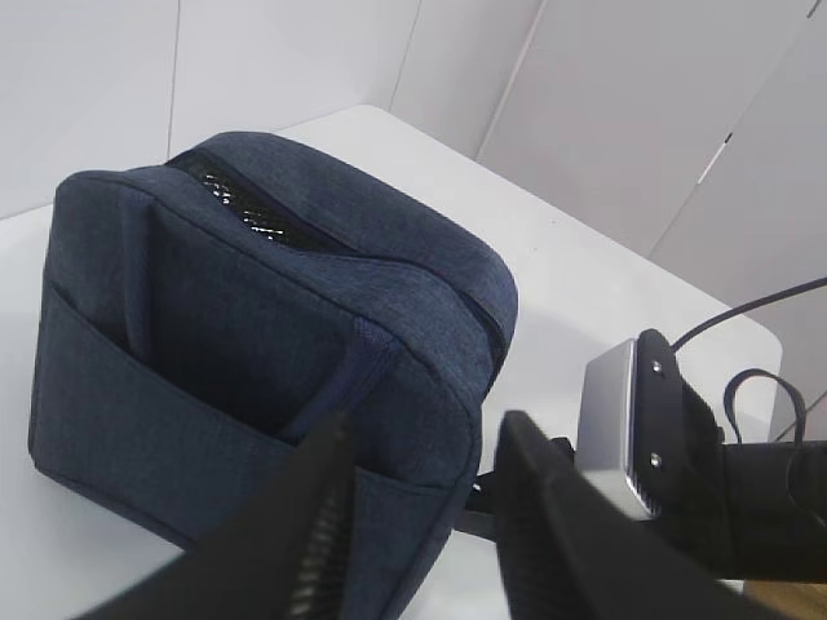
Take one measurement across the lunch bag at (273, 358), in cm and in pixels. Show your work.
Real size ≈ 22.1 cm
Edges: (46, 257), (481, 452)
Size in the image = √((481 − 46)² + (452 − 257)²) = 477 px
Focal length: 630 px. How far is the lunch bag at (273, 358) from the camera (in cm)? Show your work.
Distance from the camera = focal length × real size / size in the image = 630 × 22.1 / 477 = 29.2 cm
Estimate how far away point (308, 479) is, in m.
0.090
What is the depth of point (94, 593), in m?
0.321
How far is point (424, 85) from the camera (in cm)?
95.6
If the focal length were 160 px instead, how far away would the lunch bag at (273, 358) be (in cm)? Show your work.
Distance from the camera = focal length × real size / size in the image = 160 × 22.1 / 477 = 7.4 cm
